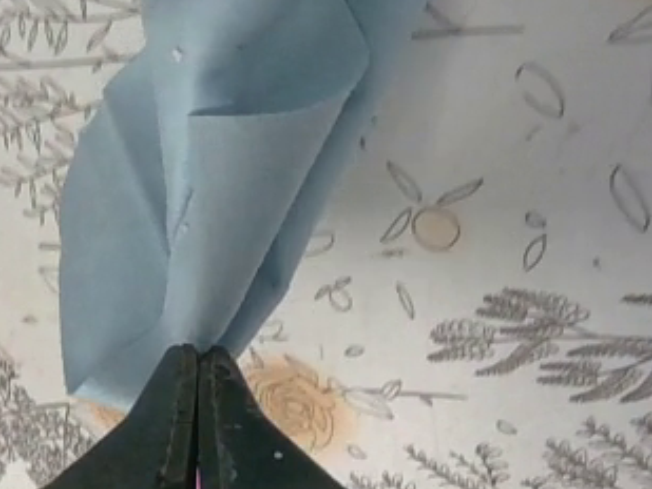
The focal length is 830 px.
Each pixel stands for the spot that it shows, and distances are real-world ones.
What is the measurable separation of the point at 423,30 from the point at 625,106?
0.036 m

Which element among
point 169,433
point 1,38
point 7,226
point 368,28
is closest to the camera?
point 169,433

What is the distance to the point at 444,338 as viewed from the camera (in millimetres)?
179

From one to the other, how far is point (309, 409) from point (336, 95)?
8.8 centimetres

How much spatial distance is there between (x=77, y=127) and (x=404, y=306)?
0.084m

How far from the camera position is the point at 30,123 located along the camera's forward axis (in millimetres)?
190

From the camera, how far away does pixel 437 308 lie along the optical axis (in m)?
0.177

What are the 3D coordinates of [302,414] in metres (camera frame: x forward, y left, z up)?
(0.203, 0.006, -0.042)

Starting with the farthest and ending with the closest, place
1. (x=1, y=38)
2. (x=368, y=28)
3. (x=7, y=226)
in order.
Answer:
(x=7, y=226) → (x=1, y=38) → (x=368, y=28)

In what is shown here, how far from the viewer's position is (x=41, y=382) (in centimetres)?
23.3

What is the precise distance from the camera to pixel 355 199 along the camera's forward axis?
0.171 m

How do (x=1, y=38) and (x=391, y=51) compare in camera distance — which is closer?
(x=391, y=51)

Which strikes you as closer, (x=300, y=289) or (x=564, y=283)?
(x=564, y=283)

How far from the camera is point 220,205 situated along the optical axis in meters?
0.138

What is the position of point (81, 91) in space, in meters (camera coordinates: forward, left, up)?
(0.180, 0.055, 0.034)

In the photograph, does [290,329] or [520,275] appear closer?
[520,275]

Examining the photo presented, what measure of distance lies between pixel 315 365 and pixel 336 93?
0.243ft

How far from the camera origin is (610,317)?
165 mm

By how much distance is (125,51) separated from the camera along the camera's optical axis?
0.172 m

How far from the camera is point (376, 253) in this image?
0.175 meters

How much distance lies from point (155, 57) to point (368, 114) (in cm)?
4.1

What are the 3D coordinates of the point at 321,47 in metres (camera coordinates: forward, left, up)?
(0.147, 0.001, 0.034)

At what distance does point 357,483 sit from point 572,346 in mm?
67
